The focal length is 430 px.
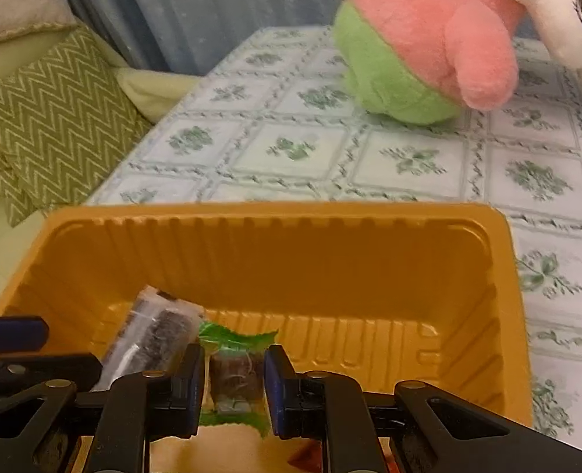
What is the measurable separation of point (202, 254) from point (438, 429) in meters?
0.19

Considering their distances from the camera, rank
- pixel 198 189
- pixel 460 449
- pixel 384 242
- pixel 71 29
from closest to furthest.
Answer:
pixel 460 449
pixel 384 242
pixel 198 189
pixel 71 29

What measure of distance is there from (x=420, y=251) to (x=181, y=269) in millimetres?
136

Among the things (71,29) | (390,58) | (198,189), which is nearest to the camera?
(390,58)

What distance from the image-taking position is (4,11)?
32.43 inches

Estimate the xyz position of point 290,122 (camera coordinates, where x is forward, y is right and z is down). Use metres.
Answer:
(0.387, 0.001, -0.104)

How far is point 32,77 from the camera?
33.89 inches

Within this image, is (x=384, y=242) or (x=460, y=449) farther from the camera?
(x=384, y=242)

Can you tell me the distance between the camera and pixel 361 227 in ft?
0.68

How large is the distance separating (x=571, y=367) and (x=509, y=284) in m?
0.08

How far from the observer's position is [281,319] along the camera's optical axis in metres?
0.25

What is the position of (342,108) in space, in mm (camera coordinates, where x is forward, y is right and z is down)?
(390, 49, -117)

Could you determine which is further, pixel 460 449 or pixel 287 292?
pixel 287 292

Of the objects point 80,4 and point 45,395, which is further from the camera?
point 80,4

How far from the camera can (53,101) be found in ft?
2.92

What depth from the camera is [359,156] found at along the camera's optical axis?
33.7 centimetres

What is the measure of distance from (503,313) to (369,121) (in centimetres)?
24.6

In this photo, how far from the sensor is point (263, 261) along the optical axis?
23.4cm

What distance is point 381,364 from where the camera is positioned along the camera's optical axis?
8.65 inches

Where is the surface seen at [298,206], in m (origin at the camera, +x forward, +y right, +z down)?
(0.219, 0.004, -0.015)

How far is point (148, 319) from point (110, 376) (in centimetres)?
4.1

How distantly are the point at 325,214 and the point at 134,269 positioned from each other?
0.13m

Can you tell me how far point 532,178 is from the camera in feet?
0.94
